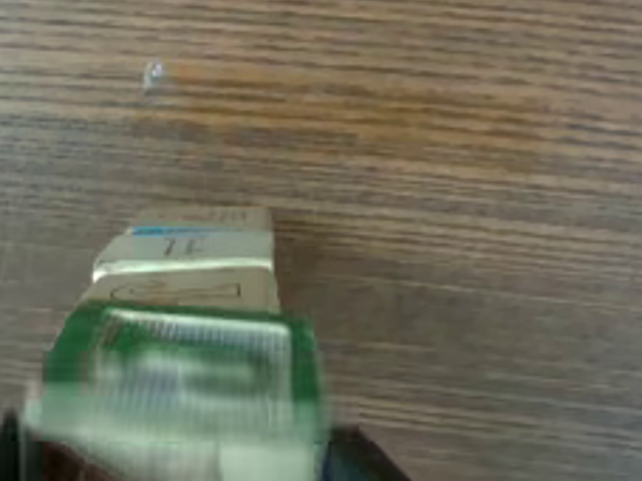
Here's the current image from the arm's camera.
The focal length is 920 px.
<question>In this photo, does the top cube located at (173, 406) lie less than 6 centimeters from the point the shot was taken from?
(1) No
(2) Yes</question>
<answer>1</answer>
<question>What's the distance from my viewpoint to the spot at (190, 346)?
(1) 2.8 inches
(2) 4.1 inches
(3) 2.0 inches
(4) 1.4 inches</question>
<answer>2</answer>
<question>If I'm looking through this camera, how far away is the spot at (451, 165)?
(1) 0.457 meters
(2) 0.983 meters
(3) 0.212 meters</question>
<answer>3</answer>
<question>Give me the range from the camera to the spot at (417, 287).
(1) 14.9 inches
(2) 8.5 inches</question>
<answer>2</answer>
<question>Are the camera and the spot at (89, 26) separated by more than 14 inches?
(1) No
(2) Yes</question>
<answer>1</answer>
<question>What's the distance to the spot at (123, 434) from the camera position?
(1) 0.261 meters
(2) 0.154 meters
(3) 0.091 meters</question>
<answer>3</answer>
